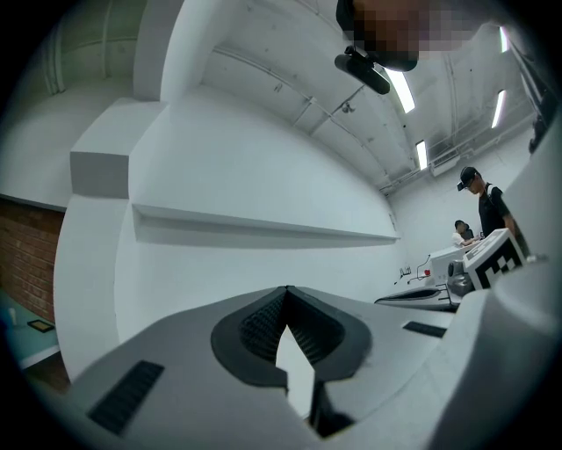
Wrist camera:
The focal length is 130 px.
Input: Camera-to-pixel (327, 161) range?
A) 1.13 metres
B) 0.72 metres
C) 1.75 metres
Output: C
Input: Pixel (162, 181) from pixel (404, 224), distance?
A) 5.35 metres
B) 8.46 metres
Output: A
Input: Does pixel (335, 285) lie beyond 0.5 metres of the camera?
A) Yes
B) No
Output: A
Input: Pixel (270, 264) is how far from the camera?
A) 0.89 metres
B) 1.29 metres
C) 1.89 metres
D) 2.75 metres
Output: A
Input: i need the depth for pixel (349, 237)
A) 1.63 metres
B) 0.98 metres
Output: A
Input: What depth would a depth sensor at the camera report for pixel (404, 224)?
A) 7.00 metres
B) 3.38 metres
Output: B
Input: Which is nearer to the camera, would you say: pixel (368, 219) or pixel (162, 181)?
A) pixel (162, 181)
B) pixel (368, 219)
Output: A
